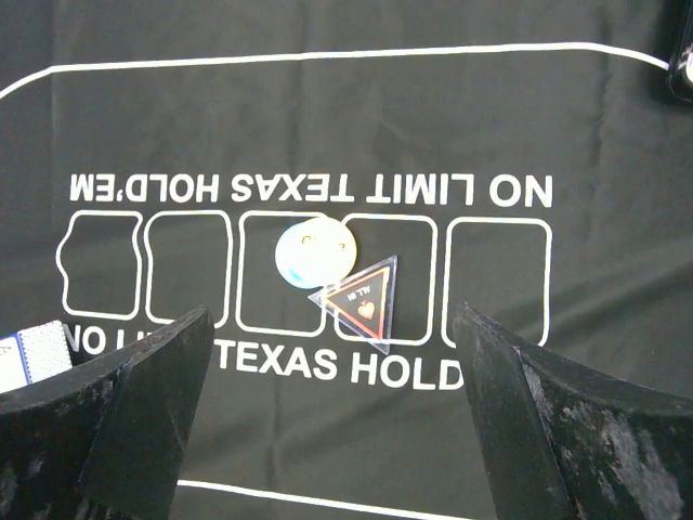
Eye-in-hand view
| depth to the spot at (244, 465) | 33.0 cm |
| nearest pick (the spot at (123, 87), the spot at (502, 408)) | the spot at (502, 408) |
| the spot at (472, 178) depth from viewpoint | 30.9 cm |
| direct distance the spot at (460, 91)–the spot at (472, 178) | 6.6 cm |
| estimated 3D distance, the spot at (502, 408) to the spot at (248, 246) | 26.4 cm |
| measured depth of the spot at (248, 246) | 33.6 cm |
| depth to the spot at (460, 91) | 31.3 cm |
